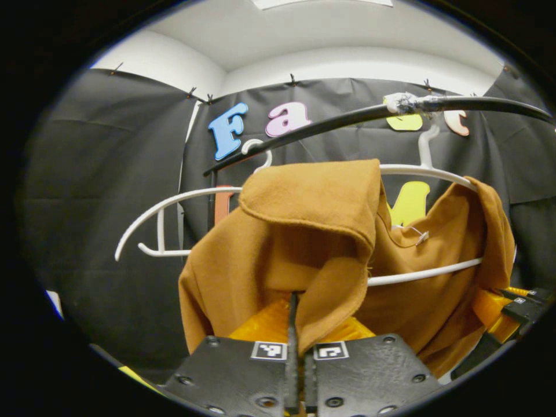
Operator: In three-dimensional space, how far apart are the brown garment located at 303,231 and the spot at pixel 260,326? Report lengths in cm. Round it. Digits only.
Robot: 6
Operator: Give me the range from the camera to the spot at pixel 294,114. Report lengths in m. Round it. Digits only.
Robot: 0.77
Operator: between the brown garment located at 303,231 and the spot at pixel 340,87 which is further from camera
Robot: spot at pixel 340,87
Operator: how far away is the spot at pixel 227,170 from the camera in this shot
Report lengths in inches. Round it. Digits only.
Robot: 34
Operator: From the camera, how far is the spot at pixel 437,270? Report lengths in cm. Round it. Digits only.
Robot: 11
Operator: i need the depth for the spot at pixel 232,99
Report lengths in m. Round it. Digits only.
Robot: 0.92
